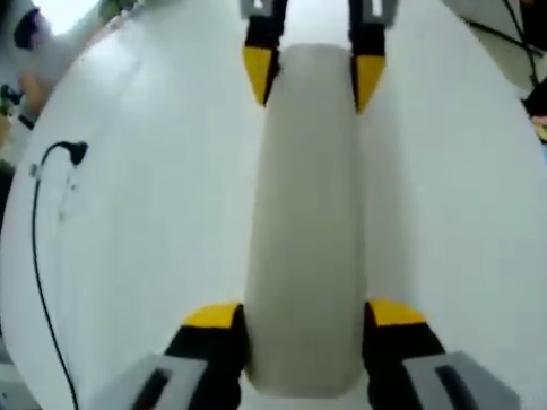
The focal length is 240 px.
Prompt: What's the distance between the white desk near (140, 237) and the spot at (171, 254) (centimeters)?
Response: 4.0 centimeters

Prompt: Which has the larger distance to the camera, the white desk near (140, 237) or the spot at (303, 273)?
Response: the white desk near (140, 237)

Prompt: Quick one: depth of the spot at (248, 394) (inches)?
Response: 4.9 inches

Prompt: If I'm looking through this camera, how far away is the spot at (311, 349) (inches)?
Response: 3.4 inches

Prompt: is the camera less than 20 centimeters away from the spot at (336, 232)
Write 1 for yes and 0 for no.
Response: 1

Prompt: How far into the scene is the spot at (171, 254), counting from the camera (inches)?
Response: 6.7 inches

